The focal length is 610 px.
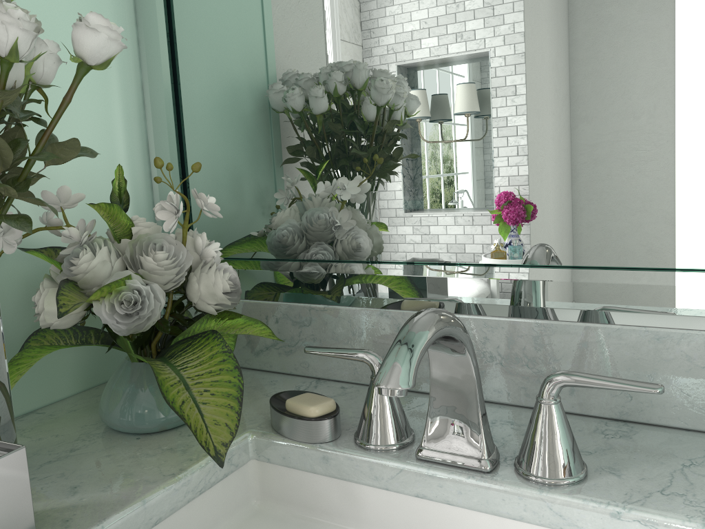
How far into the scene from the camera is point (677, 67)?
76 centimetres

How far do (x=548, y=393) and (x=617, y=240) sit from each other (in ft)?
0.82

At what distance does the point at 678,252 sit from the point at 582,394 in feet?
0.76

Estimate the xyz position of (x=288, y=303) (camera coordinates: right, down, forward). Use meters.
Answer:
(-0.12, 0.12, 1.09)

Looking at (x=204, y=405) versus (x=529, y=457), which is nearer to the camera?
(x=529, y=457)

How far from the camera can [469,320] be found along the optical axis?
3.02ft

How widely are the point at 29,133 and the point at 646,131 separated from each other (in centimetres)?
93

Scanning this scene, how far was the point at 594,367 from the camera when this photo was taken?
0.84 meters

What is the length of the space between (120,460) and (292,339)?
1.20 feet

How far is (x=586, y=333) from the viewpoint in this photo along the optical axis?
0.84 m

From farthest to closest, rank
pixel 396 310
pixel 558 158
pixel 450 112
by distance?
1. pixel 396 310
2. pixel 450 112
3. pixel 558 158

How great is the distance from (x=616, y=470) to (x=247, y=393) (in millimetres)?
581

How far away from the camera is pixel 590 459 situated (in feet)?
2.41

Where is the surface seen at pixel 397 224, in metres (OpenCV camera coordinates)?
(0.07, -0.02, 0.98)

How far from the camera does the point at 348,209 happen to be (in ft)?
3.35

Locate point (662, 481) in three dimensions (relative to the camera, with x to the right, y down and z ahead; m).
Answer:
(0.34, 0.27, 0.68)

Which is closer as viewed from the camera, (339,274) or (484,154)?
(484,154)

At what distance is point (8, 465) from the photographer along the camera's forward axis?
0.60 meters

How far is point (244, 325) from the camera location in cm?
95

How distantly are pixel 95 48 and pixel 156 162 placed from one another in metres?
0.15

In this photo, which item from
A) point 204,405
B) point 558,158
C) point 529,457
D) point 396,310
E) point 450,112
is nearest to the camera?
point 529,457

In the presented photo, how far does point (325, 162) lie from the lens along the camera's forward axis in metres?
1.03

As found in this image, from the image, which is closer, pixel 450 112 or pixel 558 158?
pixel 558 158
